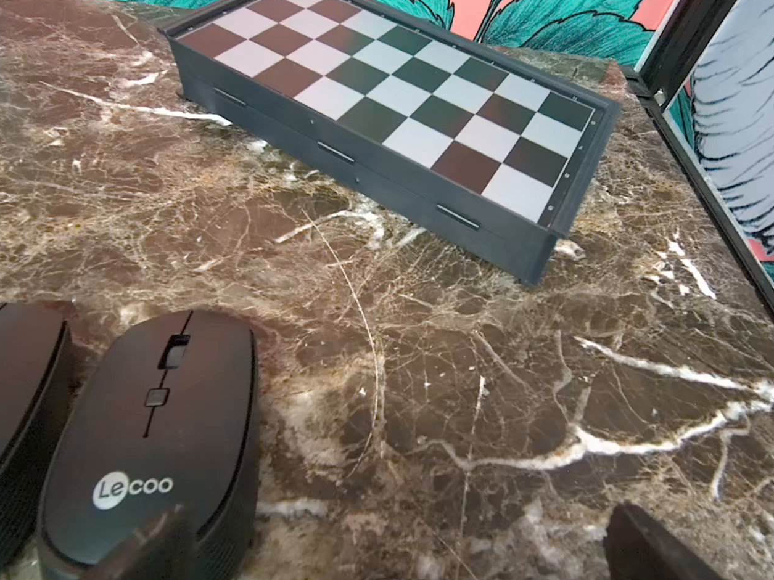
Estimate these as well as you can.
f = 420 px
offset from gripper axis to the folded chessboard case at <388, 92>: Left: 0.7 centimetres, up: 7.5 centimetres.
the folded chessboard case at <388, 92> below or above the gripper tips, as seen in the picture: Above.
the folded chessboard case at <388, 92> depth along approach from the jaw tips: 19.2 centimetres.
